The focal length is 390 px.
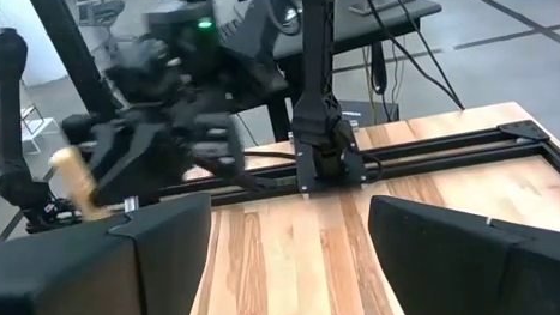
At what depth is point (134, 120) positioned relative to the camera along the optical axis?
0.327 meters

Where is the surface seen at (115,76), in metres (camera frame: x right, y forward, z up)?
(-0.144, 0.328, 0.071)

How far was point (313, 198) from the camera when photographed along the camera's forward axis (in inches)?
28.83

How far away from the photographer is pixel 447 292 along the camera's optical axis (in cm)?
7.9

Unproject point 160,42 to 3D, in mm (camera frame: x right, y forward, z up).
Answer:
(-101, 318, 97)

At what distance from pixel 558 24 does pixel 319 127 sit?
3.331 m

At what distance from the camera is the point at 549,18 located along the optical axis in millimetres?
3193

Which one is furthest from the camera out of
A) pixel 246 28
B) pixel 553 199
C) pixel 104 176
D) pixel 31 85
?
pixel 31 85

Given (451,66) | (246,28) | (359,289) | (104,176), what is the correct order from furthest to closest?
1. (451,66)
2. (359,289)
3. (246,28)
4. (104,176)

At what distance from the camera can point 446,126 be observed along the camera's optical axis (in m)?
0.822

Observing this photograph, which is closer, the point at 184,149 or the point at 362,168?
the point at 184,149

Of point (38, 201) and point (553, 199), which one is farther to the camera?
point (38, 201)

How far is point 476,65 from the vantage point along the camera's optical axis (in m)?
2.830

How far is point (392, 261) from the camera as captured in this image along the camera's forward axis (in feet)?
0.320

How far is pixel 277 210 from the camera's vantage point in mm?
724

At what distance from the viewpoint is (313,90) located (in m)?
0.629

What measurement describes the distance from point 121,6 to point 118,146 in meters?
4.737

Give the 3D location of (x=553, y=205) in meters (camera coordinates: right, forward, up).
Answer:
(0.417, 0.621, -0.073)

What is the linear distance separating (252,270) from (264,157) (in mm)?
290

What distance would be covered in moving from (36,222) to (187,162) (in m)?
0.626

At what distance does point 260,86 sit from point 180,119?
0.133 metres

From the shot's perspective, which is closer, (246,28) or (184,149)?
(184,149)

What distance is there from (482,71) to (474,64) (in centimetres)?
12.0
